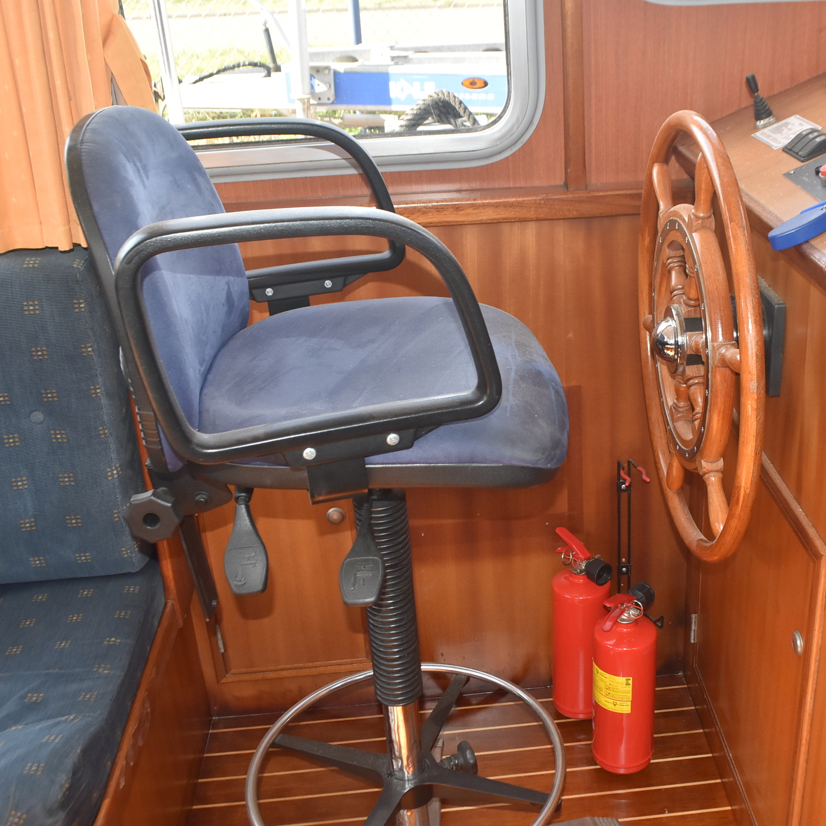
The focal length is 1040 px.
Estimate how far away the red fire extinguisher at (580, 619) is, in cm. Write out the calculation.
Edge pixels: (577, 538), (568, 717)
True span ≈ 34.4 cm
Span in the image = √((577 − 568)² + (717 − 538)²) = 179 px
Distance = focal length × true span ÷ span in the image = 1040 × 34.4 ÷ 179 = 199.9 cm
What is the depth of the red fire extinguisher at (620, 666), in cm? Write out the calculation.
Edge pixels: (632, 586), (628, 774)
True span ≈ 33.3 cm
Span in the image = √((632 − 628)² + (774 − 586)²) = 188 px
Distance = focal length × true span ÷ span in the image = 1040 × 33.3 ÷ 188 = 184.2 cm
